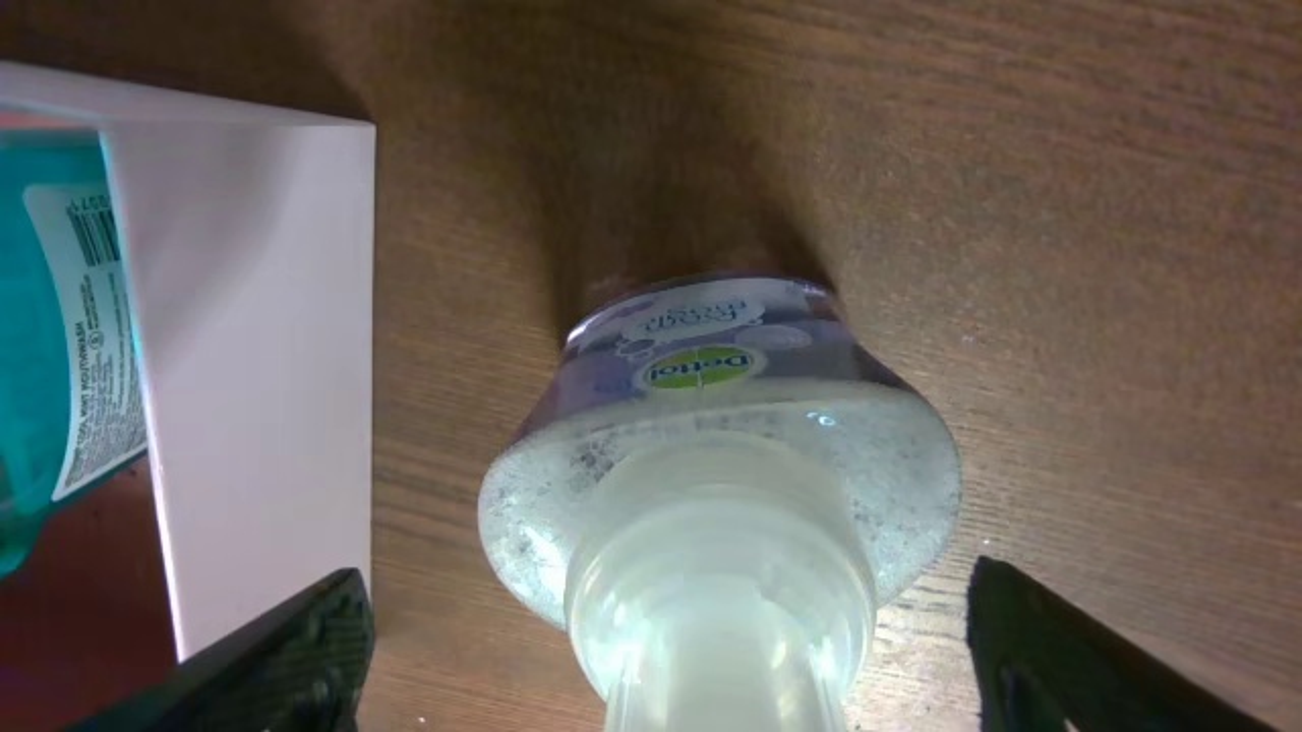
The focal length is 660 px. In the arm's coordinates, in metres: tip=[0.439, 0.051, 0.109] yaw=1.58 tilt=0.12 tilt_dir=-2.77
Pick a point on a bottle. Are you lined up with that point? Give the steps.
Bottle: pixel (70, 379)
Where the gripper would land: (662, 359)
Offset right in the image ~ -0.098 m
Offset up in the image ~ 0.025 m (measured parallel to the ground, though from here the point appears below the landing spot)
Image right, in the arm's axes = (cos(yaw), sin(yaw)) = (cos(1.58), sin(1.58)) = (-0.009, 1.000)
Image up, in the arm's axes = (-sin(yaw), cos(yaw)) = (-1.000, -0.009)
Move = offset right * image right + offset up * image up = -0.098 * (-0.009, 1.000) + 0.025 * (-1.000, -0.009) = (-0.024, -0.098) m
Goal = tip + move = (0.439, 0.051) + (-0.024, -0.098) = (0.415, -0.047) m
Distance to move = sqrt((-0.024)**2 + (-0.098)**2) = 0.101 m
Lined up (within 0.02 m)? 0.101 >= 0.02, so no
